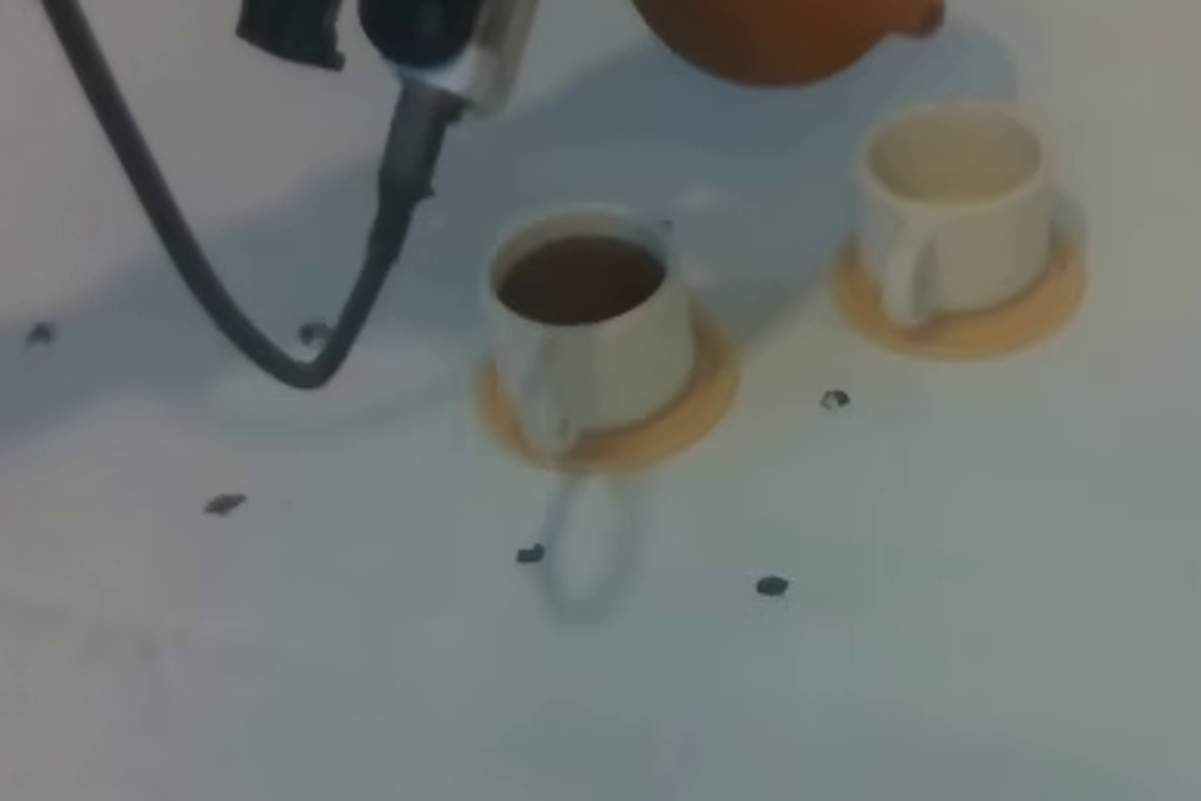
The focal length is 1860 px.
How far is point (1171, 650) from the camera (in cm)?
45.8
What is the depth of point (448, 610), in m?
0.487
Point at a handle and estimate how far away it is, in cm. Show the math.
Location: (907, 302)
Opposite edges: (907, 228), (907, 327)
Apparent size = 327 − 228 = 99 px
Physical size ≈ 2.8 cm
Distance = focal length × physical size ÷ apparent size = 1860 × 2.8 ÷ 99 = 52.6 cm
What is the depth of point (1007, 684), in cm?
45.5
